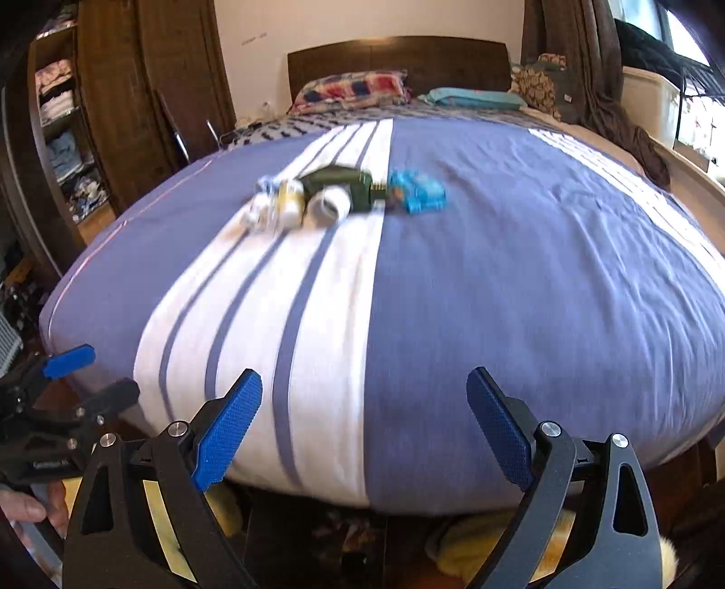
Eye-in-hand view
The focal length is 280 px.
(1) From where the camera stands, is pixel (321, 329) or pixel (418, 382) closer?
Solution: pixel (418, 382)
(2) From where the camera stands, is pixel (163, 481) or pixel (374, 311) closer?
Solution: pixel (163, 481)
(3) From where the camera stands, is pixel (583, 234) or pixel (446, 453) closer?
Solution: pixel (446, 453)
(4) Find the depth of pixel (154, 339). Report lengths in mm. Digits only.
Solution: 184
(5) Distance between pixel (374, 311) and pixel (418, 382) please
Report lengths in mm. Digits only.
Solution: 52
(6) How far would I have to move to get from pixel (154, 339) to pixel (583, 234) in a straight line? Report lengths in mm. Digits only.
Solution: 392
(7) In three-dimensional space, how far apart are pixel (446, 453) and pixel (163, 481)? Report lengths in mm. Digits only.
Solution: 127
